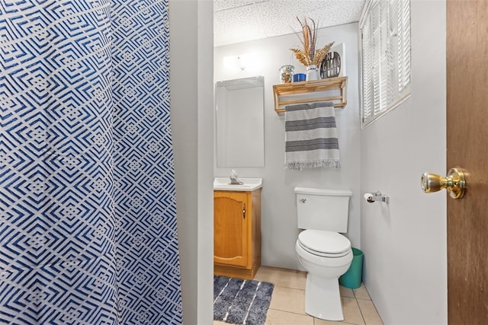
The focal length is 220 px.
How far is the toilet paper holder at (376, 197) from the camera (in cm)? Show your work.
Edge pixels: (363, 197), (389, 197)
Real size: about 15.9 cm
Size in the image = 389 - 363 = 26 px
Depth = focal length * real size / size in the image = 220 * 15.9 / 26 = 134.5 cm
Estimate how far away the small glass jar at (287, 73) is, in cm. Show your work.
Edge pixels: (286, 64), (286, 83)
Real size: about 18.1 cm
Size in the image = 83 - 64 = 19 px
Depth = focal length * real size / size in the image = 220 * 18.1 / 19 = 209.6 cm
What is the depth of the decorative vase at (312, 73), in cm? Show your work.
Edge pixels: (312, 65), (312, 80)
Real size: about 14.8 cm
Size in the image = 80 - 65 = 15 px
Depth = focal length * real size / size in the image = 220 * 14.8 / 15 = 217.1 cm
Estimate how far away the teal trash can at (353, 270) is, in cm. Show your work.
Edge pixels: (361, 250), (345, 287)
Real size: about 34.2 cm
Size in the image = sqrt((361 - 345)^2 + (287 - 250)^2) = 40 px
Depth = focal length * real size / size in the image = 220 * 34.2 / 40 = 188.1 cm
